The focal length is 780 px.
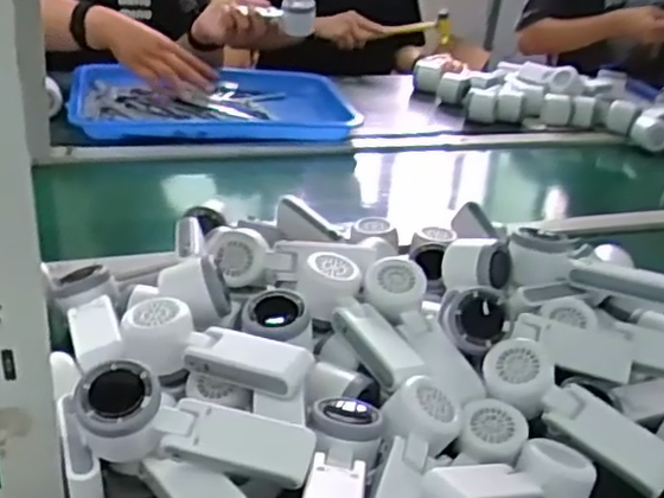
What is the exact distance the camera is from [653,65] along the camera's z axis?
187.4cm

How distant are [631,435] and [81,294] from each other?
50.6 centimetres

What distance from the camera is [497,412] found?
631mm

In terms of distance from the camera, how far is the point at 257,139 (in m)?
1.26

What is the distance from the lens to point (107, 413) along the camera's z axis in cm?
54.0

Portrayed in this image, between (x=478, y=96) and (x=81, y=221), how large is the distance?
2.798 feet

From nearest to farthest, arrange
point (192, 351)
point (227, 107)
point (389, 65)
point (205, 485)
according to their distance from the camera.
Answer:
point (205, 485)
point (192, 351)
point (227, 107)
point (389, 65)

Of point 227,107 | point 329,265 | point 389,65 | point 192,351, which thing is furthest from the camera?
point 389,65

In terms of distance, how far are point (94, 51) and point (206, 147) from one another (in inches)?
10.51

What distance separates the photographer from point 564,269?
764mm

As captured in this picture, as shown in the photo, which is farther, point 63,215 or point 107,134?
point 63,215

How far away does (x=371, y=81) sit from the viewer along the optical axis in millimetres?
1672

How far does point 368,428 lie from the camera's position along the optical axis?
0.60 m

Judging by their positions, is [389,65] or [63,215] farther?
[389,65]

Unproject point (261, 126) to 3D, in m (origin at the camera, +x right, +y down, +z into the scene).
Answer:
(-0.113, -0.197, 1.261)

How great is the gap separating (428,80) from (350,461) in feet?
3.77

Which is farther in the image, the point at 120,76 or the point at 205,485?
the point at 120,76

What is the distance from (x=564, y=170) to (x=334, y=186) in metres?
0.49

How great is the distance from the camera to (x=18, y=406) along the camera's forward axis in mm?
515

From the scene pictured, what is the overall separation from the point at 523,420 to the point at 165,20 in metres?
1.25

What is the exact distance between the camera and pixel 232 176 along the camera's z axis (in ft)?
5.06

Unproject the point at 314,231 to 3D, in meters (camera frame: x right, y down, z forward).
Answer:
(-0.019, -0.019, 0.862)

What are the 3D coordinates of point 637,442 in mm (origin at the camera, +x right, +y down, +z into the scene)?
(234, 149, 593)
